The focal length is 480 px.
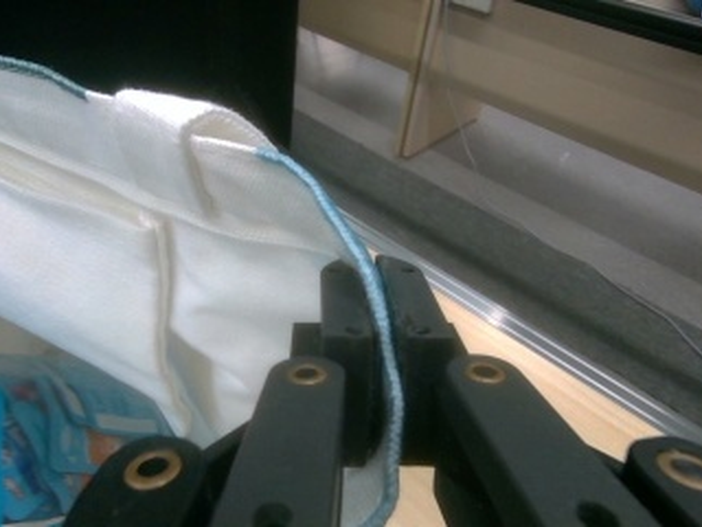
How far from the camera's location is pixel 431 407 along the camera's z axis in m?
0.080

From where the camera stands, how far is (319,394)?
0.066 meters

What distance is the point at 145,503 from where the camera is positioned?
50mm

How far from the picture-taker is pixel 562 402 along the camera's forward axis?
0.430 metres

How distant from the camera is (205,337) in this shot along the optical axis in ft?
0.527

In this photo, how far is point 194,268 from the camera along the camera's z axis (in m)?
0.158

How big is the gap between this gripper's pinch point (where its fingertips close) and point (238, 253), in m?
0.054

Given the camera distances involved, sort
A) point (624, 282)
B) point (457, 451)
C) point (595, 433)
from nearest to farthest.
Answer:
point (457, 451) < point (595, 433) < point (624, 282)

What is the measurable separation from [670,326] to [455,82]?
3.040 ft

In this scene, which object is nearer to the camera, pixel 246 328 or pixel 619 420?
pixel 246 328

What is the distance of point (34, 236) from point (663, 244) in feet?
5.988

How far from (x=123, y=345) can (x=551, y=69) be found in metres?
1.419

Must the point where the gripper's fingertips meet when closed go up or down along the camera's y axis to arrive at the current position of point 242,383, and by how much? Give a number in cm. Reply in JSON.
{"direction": "down", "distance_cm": 3.4}

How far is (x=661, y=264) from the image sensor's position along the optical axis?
5.034ft

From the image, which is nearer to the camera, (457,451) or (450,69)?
(457,451)

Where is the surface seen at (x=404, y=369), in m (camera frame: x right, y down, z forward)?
(0.009, 0.018, 0.080)

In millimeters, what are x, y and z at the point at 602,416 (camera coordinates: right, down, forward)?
(217, 132, 425)

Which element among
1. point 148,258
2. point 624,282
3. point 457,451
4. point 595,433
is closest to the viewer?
point 457,451

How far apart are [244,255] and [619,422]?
40.3 cm

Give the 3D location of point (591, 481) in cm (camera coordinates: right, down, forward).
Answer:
(2.5, 2.3, 5.2)

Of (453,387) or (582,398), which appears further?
(582,398)

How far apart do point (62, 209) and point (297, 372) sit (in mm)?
129

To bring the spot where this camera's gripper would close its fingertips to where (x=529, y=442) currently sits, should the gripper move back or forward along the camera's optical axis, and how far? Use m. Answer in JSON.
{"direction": "back", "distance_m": 0.055}

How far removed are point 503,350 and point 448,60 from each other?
1232 mm

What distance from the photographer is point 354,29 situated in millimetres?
1614

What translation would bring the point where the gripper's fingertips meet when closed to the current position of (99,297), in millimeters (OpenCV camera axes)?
(-88, 5, 46)

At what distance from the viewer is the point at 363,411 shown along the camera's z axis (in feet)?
0.268
